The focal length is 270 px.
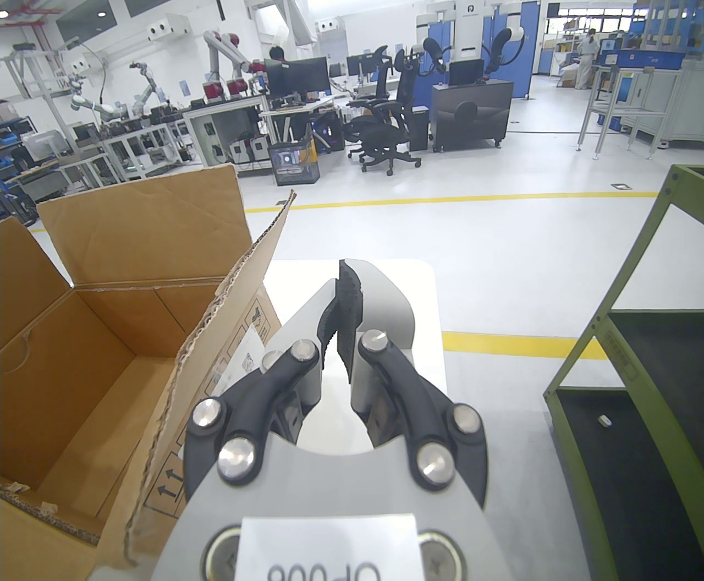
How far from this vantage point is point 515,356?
102.4cm

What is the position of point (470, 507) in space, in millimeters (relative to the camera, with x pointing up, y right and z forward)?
(-48, 27, 53)

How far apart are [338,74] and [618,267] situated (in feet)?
16.30

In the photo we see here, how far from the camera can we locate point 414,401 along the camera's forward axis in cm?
7.1

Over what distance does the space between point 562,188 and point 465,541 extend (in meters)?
2.85

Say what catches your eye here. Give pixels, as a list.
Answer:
- green cart [632,373]

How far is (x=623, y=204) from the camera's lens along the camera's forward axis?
5.839 feet

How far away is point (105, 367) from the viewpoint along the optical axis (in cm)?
41.0

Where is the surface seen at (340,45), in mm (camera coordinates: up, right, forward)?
(4413, -49, 4724)

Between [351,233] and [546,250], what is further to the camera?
[351,233]

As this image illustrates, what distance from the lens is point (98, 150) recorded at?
3797 millimetres

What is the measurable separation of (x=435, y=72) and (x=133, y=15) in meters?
5.32

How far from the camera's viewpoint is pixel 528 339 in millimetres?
1076

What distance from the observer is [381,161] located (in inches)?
123.39

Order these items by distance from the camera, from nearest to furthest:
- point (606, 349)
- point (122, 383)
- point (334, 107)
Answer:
point (122, 383) → point (606, 349) → point (334, 107)

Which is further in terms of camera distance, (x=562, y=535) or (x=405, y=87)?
(x=405, y=87)

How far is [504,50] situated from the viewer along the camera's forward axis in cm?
293.8

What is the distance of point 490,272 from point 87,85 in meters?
7.35
